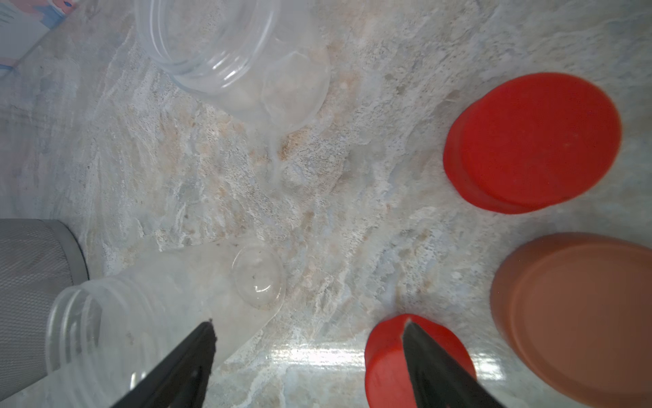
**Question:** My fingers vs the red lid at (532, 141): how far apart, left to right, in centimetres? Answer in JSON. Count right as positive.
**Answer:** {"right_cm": 11.2}

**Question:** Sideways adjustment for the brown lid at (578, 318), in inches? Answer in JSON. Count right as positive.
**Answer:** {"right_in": 5.4}

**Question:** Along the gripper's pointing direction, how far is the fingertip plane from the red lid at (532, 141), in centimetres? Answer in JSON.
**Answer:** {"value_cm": 5.6}

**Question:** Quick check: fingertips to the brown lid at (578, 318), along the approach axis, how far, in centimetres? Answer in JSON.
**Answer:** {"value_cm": 2.0}

